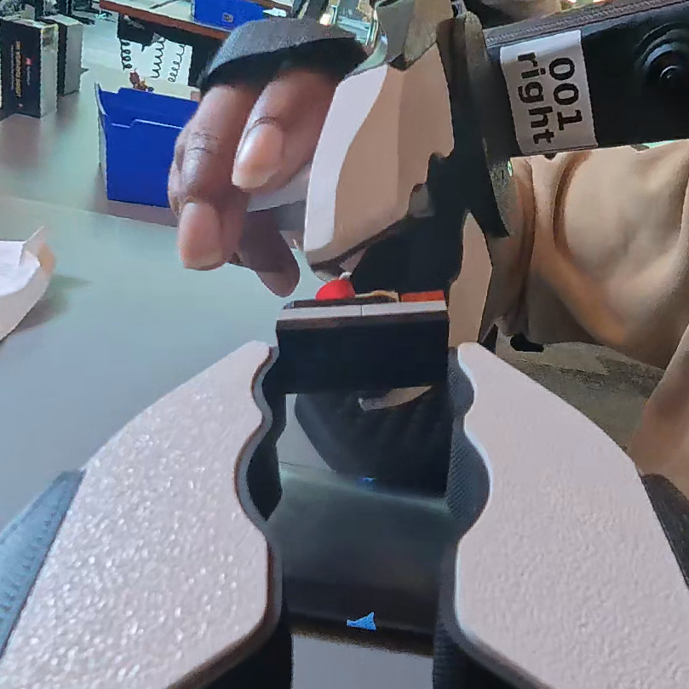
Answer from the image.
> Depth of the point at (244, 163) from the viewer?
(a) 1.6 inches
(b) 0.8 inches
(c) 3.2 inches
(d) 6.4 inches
d
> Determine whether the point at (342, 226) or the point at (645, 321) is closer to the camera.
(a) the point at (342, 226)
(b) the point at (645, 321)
a
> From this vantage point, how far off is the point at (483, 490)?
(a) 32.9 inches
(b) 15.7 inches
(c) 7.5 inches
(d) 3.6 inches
d
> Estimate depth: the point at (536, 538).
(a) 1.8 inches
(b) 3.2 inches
b
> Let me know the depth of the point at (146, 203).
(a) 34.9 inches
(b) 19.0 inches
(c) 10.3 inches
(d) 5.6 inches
a
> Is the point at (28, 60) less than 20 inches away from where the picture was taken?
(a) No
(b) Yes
a
